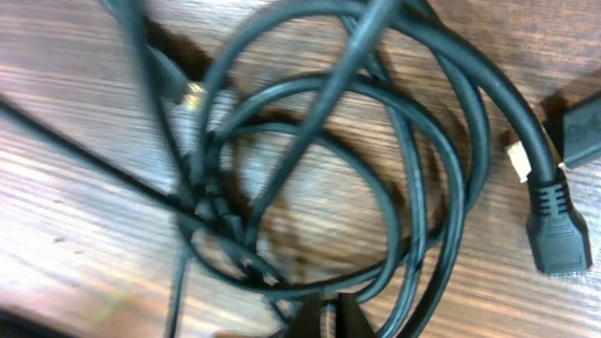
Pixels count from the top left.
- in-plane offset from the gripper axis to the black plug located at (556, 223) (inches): right by 2.5, up by 0.9
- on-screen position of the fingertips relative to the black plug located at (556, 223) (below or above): below
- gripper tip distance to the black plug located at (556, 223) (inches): 2.7
